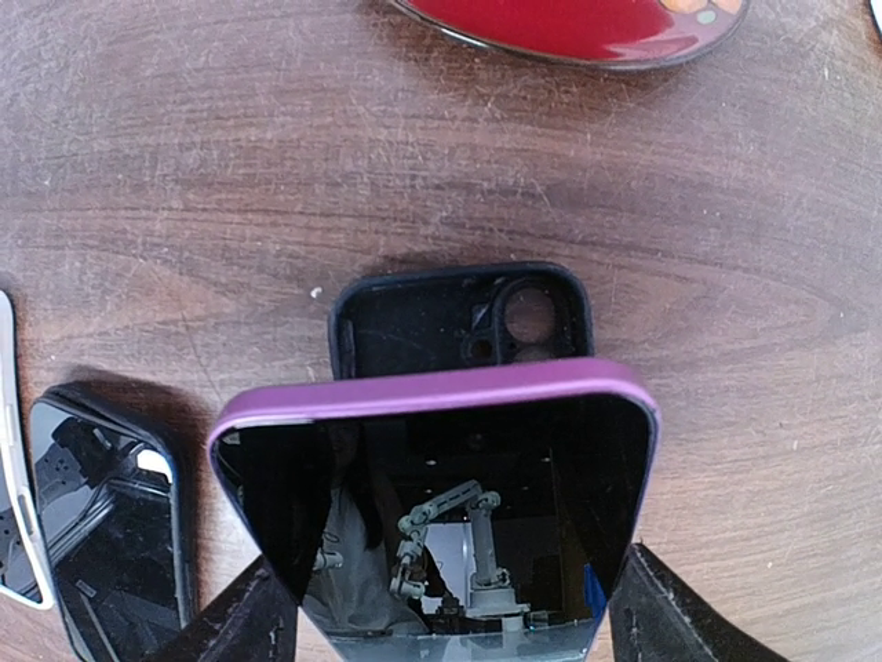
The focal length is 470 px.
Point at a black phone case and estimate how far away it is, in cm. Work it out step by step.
Position in the image: (421, 320)
Endpoints: (328, 331), (588, 305)
Size in pixels = sqrt((588 - 328)^2 + (331 - 305)^2) = 261 px
Physical size: about 7.8 cm
Depth = focal length * physical size / size in pixels = 470 * 7.8 / 261 = 14.0 cm
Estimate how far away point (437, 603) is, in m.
0.086
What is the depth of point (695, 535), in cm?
14.8
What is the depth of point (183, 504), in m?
0.129
